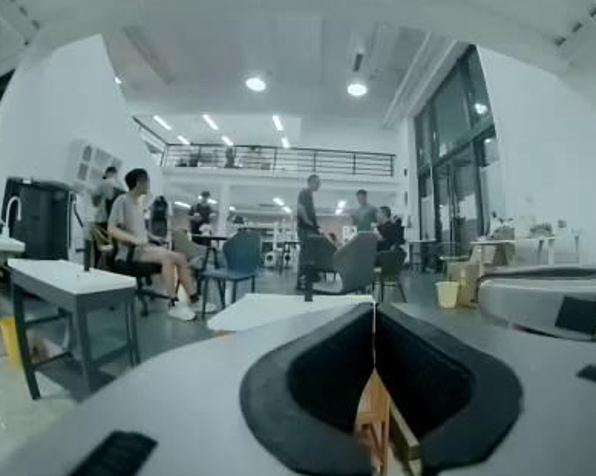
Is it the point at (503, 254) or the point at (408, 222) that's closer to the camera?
Should be the point at (503, 254).
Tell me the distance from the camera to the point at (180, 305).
Roughly 2.37 m.
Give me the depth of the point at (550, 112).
That's 1.20 m.
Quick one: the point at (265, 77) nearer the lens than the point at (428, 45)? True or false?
False
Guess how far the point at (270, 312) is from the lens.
Depth: 0.94 m.
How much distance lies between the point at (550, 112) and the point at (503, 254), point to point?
Around 1.72 m.
